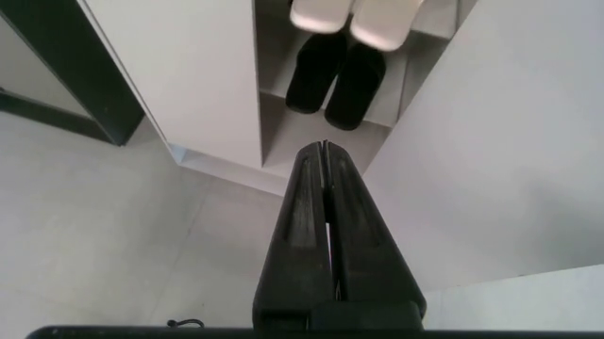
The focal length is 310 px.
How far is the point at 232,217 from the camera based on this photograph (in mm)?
876

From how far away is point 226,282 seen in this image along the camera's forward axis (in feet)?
2.626

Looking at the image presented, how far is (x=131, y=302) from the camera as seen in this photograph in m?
0.776

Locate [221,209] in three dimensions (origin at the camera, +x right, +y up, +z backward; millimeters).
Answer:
(-228, -117, -882)

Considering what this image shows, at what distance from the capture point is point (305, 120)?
842 mm

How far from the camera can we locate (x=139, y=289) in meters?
0.788

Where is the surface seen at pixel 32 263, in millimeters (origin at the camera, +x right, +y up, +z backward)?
(-710, -251, -807)

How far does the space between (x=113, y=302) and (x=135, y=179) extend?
344 millimetres

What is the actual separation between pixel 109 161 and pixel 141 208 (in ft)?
0.654

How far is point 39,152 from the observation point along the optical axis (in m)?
0.947

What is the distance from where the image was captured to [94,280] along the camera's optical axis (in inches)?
31.30

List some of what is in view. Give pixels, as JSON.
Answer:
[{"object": "open door", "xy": [491, 152]}, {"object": "black slippers", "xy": [355, 89]}]

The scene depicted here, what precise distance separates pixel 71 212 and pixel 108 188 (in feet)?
0.367

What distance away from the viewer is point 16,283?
30.94 inches

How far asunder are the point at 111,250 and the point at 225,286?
328 millimetres
